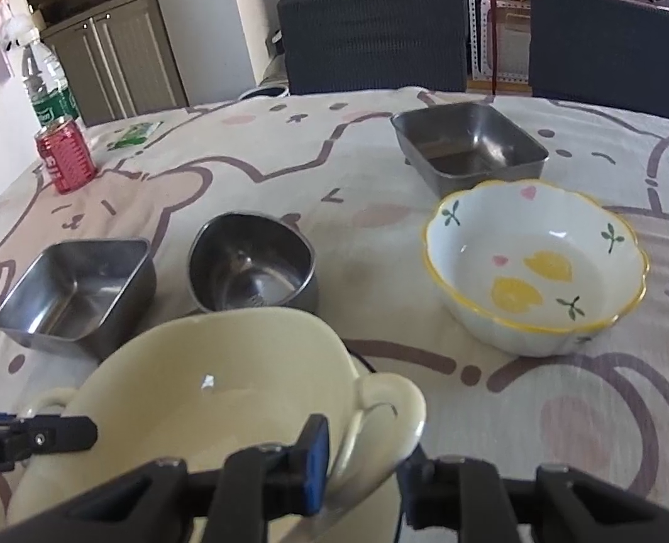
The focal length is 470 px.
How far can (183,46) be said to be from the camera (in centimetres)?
223.8

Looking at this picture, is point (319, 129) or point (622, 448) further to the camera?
point (319, 129)

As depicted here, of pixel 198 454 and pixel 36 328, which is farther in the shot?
pixel 36 328

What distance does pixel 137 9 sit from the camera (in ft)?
6.975

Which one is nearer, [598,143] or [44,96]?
[598,143]

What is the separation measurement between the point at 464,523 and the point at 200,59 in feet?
8.589

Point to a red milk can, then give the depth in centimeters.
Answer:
(66, 151), 56.1 centimeters

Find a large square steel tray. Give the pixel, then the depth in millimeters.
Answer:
(77, 294), 407 millimeters

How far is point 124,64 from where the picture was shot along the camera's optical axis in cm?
240.3

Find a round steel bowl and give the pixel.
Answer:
(251, 272)

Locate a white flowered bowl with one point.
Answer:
(535, 266)

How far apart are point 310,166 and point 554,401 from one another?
0.351 metres

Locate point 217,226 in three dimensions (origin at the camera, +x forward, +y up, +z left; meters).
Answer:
(0.369, 0.037, 0.093)

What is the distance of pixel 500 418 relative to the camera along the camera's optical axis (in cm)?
25.5

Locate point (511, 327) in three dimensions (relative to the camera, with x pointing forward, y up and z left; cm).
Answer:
(25.6, -3.1, -10.2)

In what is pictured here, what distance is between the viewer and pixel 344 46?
908 mm

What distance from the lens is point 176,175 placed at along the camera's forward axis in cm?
55.0

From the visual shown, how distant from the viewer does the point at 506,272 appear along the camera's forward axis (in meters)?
0.333

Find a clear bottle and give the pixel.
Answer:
(47, 90)

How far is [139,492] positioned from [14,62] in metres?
1.476

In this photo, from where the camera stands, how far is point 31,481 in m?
0.170

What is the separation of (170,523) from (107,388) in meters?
0.158
